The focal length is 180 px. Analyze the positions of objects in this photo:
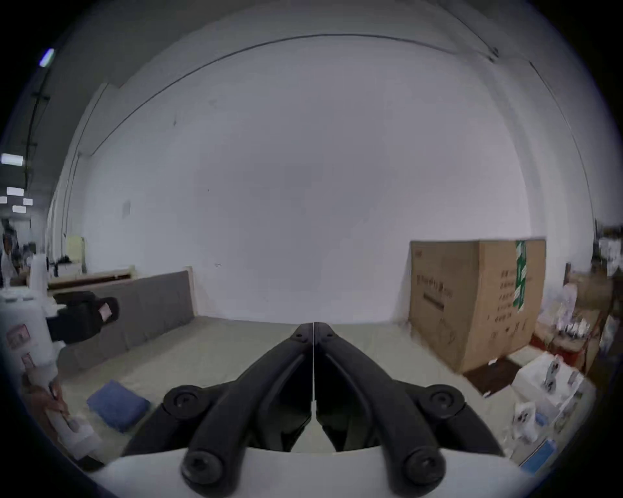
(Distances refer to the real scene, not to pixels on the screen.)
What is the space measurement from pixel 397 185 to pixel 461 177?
1.751 ft

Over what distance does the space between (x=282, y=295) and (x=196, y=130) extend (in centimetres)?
155.3

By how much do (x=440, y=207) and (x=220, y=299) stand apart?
1626 millimetres

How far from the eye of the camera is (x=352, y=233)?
106.6cm

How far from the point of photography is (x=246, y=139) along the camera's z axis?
112.1 centimetres

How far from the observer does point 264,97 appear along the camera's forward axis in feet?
3.60

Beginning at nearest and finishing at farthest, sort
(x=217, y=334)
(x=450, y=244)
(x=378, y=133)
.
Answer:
(x=450, y=244) < (x=217, y=334) < (x=378, y=133)

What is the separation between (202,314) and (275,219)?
36.25 inches

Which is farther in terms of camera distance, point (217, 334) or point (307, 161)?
point (307, 161)

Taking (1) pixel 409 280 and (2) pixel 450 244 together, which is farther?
(1) pixel 409 280

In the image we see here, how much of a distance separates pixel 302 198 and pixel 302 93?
871 mm

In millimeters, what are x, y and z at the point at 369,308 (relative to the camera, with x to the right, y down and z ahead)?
(355, 367, 1064)

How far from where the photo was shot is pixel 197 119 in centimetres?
116.9

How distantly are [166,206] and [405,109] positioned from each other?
6.664 feet

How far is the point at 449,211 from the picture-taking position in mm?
979

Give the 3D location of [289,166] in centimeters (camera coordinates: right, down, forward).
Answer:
(-14.2, -52.8, 109.5)

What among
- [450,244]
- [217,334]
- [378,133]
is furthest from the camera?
[378,133]

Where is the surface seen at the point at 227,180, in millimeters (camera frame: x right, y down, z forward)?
(-585, -479, 1146)

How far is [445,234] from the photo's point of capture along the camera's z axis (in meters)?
0.99

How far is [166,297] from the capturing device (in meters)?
0.90

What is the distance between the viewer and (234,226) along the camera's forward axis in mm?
1147

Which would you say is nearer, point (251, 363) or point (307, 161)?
point (251, 363)

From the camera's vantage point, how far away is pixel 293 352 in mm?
79
